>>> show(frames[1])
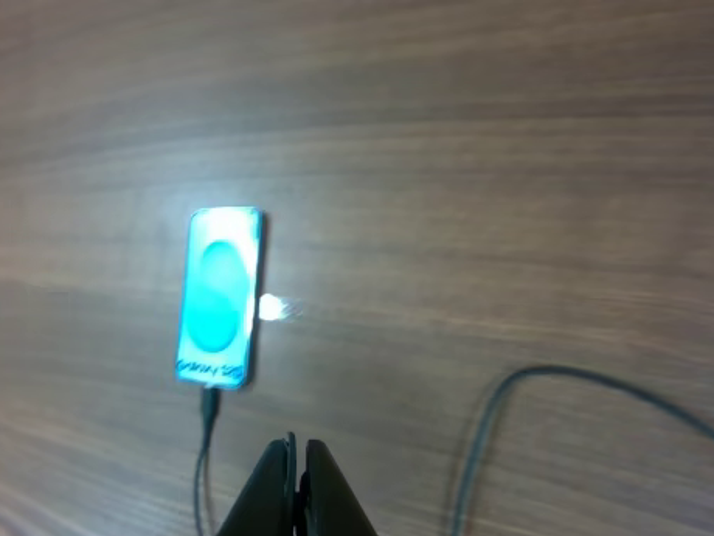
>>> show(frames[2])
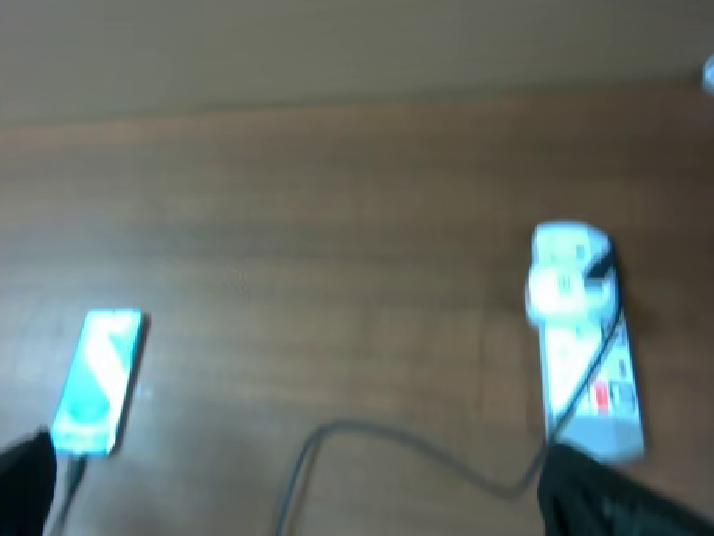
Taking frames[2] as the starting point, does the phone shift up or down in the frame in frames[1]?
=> up
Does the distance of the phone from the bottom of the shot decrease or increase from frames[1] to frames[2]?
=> decrease
